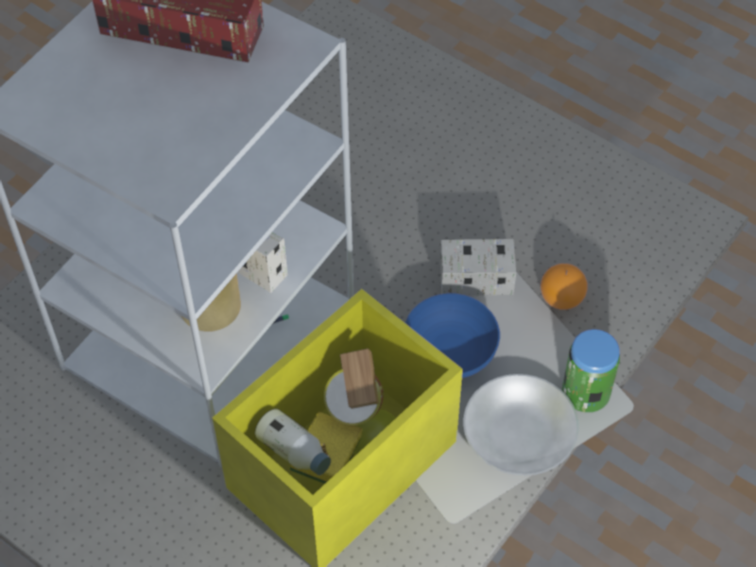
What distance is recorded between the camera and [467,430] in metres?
2.233

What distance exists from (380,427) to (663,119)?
71.08 inches

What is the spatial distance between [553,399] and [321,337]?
40.1 centimetres

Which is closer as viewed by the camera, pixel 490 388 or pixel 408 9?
pixel 490 388

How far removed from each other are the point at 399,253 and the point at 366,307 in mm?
327

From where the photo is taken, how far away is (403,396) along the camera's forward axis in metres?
2.265

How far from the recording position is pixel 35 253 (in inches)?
137.12

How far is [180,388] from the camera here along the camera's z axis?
7.565 feet

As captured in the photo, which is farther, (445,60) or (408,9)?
(408,9)

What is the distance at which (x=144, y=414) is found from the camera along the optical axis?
7.481 feet

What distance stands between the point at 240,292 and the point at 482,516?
49.5 centimetres

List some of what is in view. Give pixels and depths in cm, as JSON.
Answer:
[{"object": "jar", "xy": [591, 370], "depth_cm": 218.4}]

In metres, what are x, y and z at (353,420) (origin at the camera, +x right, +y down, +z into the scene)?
(-0.035, 0.202, 2.140)

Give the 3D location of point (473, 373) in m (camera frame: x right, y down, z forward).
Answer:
(0.150, 0.141, 2.285)

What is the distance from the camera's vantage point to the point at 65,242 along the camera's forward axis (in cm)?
196.6

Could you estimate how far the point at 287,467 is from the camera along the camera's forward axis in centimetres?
223.4

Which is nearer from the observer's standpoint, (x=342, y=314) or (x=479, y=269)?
(x=342, y=314)

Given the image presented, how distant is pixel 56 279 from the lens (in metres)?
2.178
